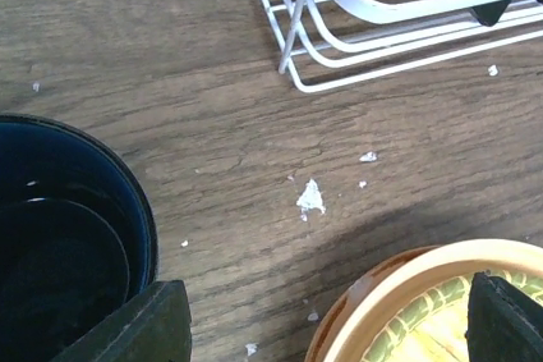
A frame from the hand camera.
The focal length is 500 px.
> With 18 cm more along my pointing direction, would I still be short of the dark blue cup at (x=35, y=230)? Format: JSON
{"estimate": false}
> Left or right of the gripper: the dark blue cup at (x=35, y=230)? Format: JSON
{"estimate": "left"}
